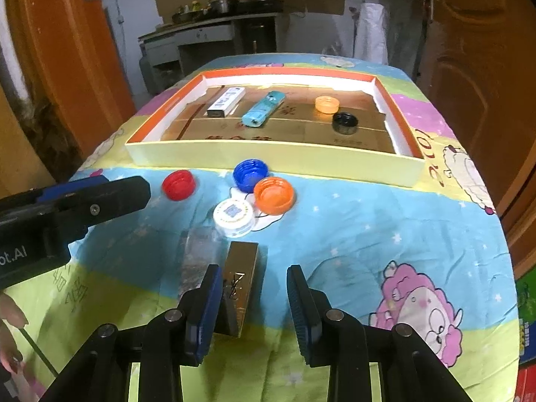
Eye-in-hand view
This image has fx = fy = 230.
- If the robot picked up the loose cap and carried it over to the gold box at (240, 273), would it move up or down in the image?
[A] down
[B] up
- A
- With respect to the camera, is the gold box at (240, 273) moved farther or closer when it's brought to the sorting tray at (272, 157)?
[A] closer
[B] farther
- B
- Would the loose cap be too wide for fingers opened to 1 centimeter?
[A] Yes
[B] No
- A
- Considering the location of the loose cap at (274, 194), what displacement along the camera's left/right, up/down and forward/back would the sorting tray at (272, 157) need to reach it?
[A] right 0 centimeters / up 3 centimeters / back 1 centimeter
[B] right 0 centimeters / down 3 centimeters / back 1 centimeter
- B
